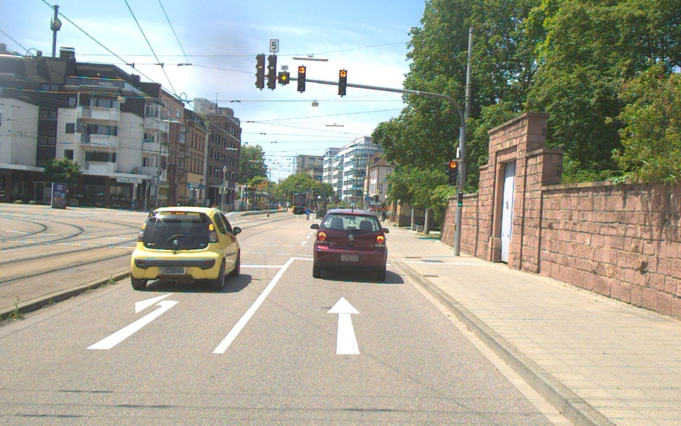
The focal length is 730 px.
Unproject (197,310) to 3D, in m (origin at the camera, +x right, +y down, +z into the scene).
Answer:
(-2.08, 1.36, 10.77)

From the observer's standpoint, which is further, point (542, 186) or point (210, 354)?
point (542, 186)

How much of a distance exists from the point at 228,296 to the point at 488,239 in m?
12.4

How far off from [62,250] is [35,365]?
46.7 feet

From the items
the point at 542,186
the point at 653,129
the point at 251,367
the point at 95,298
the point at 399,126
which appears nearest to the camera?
the point at 251,367

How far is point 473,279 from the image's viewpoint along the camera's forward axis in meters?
15.2

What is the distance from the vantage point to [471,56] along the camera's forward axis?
114ft

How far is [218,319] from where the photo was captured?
10064 mm

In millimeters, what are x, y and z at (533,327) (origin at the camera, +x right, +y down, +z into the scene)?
(2404, 1359, 9099)

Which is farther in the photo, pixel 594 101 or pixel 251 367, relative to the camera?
pixel 594 101

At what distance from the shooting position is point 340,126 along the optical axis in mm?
68906

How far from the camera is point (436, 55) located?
37.5m

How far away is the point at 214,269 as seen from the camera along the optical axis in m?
13.1

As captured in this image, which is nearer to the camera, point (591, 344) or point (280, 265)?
point (591, 344)

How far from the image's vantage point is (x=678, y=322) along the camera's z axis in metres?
9.69

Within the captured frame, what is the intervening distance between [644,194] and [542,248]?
5.81 meters

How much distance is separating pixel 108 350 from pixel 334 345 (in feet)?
7.98

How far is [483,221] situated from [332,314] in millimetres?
14419

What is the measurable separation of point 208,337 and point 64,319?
239 centimetres

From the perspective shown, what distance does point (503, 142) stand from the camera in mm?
21386

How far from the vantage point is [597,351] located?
24.6 feet

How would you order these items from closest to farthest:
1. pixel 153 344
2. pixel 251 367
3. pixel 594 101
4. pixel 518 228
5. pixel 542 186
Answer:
pixel 251 367, pixel 153 344, pixel 542 186, pixel 518 228, pixel 594 101

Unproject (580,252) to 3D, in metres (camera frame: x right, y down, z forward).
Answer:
(4.77, 0.75, 14.51)
